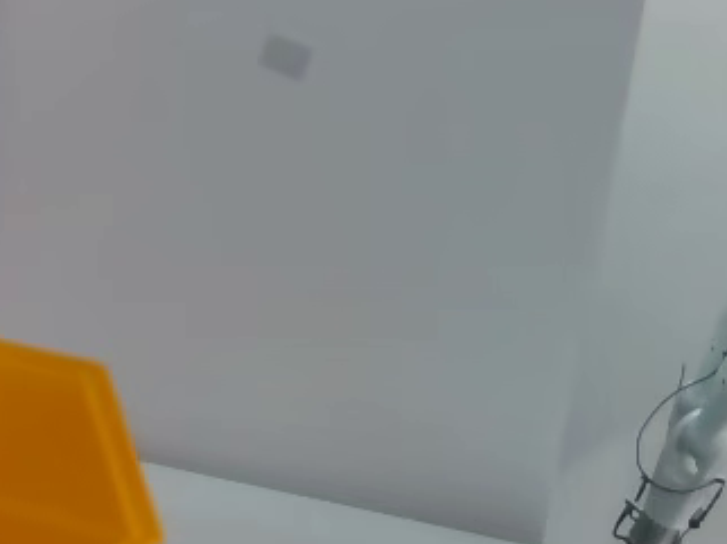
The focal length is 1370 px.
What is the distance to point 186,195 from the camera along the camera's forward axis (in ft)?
2.824

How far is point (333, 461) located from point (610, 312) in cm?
155.5

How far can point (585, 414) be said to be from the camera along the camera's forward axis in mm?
2363

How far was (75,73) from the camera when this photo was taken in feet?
2.850

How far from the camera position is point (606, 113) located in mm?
811

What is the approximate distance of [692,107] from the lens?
229.6 centimetres

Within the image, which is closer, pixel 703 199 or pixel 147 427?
pixel 147 427

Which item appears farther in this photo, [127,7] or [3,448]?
[127,7]

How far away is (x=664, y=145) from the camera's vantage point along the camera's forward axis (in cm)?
230.7

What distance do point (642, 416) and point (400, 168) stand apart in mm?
1606

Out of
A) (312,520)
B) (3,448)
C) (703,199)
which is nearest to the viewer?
(3,448)

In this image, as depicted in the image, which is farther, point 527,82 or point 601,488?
point 601,488

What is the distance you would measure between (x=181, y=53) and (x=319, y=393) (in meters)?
0.227

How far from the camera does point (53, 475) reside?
50.8 centimetres

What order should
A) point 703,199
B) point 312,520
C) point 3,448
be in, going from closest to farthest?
point 3,448
point 312,520
point 703,199

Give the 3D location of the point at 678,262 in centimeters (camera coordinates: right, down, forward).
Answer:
(51.0, -1.2, 231.8)

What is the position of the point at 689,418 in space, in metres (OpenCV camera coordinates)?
(0.449, 0.205, 1.951)

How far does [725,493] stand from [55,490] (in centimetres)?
201.0

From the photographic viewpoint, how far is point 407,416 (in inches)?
33.07

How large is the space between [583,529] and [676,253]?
49.1 cm

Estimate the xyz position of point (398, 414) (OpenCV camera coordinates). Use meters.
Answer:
(0.022, 0.087, 0.841)

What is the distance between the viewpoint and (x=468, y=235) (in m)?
0.829

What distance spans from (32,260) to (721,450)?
126.8 cm
